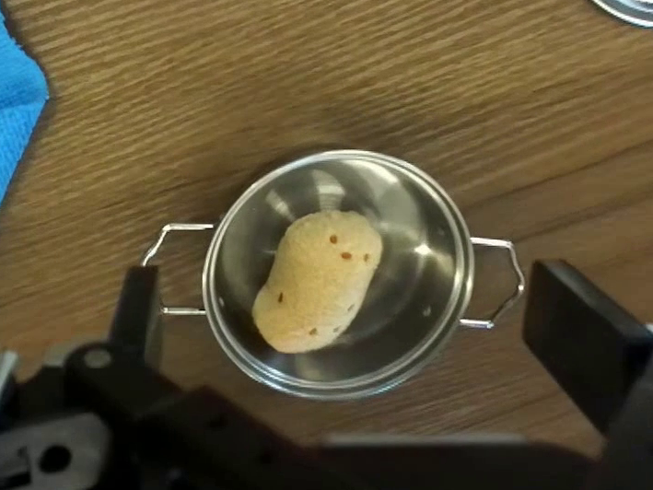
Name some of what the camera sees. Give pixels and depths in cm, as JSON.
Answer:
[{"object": "small steel pot", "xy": [426, 315], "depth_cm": 28.1}, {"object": "light brown plushy", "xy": [318, 284], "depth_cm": 26.1}]

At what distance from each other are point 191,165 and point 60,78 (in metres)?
0.060

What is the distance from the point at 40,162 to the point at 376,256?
13.6 centimetres

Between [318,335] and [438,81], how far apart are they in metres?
0.111

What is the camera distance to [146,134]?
0.845 ft

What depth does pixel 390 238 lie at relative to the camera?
0.279 meters

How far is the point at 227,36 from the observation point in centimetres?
25.0

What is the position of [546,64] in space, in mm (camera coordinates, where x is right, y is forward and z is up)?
(85, 277, 71)

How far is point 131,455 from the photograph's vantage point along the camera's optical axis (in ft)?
0.316

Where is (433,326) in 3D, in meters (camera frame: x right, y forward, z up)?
(0.041, 0.279, -0.032)

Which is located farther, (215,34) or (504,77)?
(504,77)

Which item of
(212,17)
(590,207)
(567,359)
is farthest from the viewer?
(590,207)

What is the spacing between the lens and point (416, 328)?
0.929ft

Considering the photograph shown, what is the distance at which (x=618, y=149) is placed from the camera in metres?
0.296

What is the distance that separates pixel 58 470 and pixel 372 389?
19.3 centimetres

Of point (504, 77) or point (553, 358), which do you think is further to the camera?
point (504, 77)

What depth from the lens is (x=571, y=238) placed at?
1.009ft

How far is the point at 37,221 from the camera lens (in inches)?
10.31
